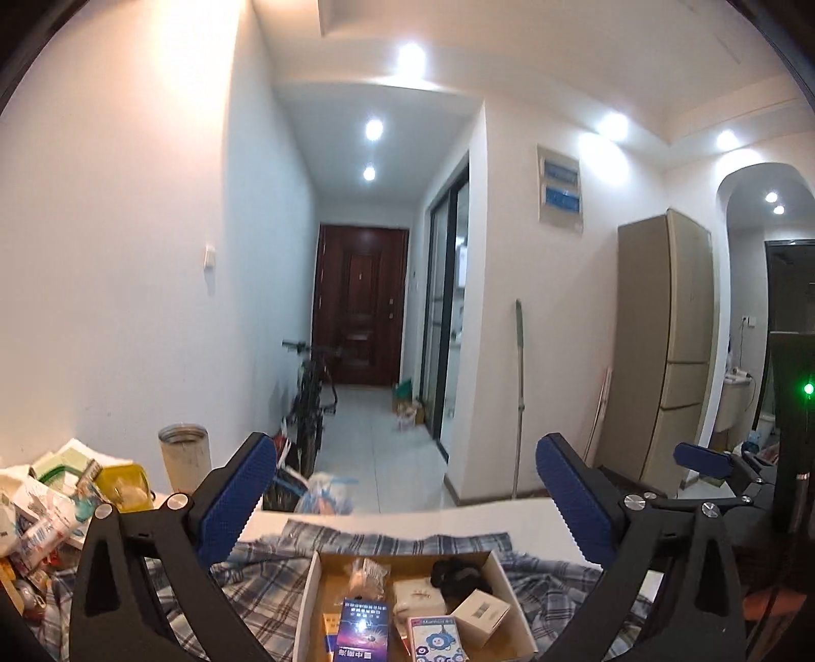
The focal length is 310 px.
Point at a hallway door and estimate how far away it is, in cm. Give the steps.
Pixel: (359, 305)
Edge pixels: (353, 384), (363, 227)
Apparent span = sqrt((363 - 353)**2 + (384 - 227)**2) = 157 px
Physical span ~ 214.3 cm
Depth = focal length * physical span / apparent span = 310 * 214.3 / 157 = 423.1 cm
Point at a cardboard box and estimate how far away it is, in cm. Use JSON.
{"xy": [407, 606], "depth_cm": 24.7}
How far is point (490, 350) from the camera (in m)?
1.544
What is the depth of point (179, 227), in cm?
81.7
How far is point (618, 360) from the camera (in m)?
1.622
